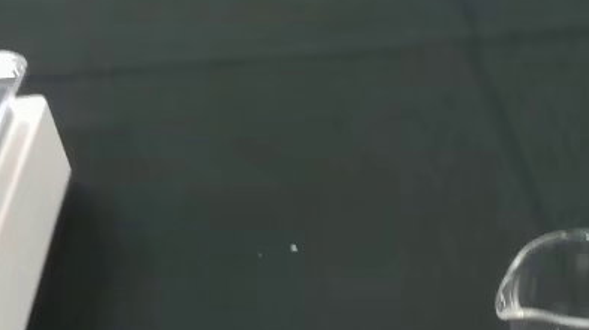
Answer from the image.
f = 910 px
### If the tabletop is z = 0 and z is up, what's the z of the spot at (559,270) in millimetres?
It's 59 millimeters up.

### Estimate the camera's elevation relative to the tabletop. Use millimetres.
It's 306 millimeters up.

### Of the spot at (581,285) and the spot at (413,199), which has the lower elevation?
The spot at (413,199) is lower.

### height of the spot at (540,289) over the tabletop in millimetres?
It's 55 millimeters up.

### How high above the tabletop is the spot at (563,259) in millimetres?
Its height is 63 millimeters.

